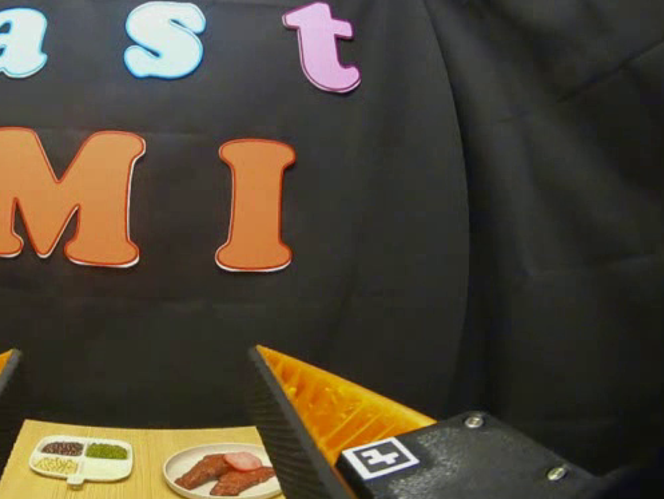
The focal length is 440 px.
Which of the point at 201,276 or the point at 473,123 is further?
the point at 473,123

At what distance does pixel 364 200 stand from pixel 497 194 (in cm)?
33.9

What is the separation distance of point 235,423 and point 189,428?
10.0cm

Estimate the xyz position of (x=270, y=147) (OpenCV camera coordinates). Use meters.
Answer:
(-0.132, -0.258, 0.950)

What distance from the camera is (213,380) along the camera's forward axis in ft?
2.863

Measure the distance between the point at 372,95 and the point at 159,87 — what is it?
53.1 centimetres

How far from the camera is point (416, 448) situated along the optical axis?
0.301ft

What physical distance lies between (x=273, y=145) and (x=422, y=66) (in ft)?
1.652

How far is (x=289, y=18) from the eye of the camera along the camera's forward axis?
1.002 meters

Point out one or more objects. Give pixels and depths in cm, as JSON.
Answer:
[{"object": "white divided dish", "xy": [82, 458], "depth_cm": 54.3}]

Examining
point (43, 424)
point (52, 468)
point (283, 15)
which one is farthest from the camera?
point (283, 15)

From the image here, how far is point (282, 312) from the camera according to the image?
3.083 feet

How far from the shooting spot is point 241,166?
92.3 centimetres

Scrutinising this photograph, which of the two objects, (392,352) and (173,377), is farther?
(392,352)

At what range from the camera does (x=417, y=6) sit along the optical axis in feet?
3.658

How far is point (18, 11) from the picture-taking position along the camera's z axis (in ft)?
2.450

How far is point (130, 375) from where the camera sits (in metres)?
0.809

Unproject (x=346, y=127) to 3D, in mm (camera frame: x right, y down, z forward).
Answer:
(47, -323, 1024)
